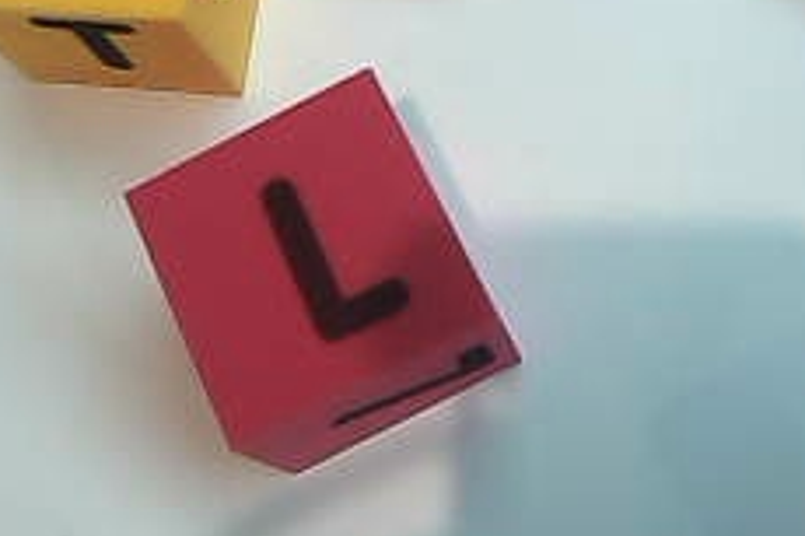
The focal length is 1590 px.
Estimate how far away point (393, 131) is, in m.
0.279
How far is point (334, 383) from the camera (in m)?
0.267
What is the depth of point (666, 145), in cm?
31.7
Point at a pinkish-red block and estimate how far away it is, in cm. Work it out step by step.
Position in the image: (323, 289)
Endpoints: (188, 342), (445, 214)
Apparent size = √((445 − 188)² + (342 − 214)²) = 287 px
Real size ≈ 5.0 cm
Distance from the camera = focal length × real size ÷ apparent size = 1590 × 5.0 ÷ 287 = 27.7 cm
